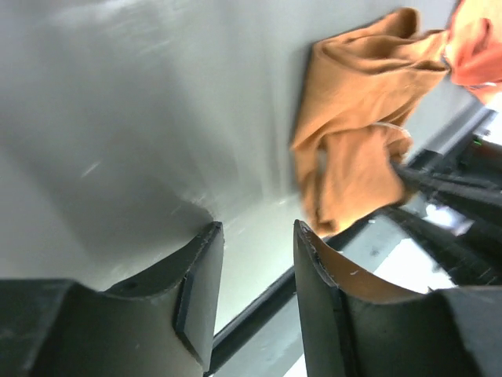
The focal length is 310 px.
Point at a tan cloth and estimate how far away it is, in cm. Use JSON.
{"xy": [370, 75], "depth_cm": 13.7}
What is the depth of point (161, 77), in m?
0.101
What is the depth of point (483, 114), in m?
0.438
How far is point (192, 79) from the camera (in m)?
0.109
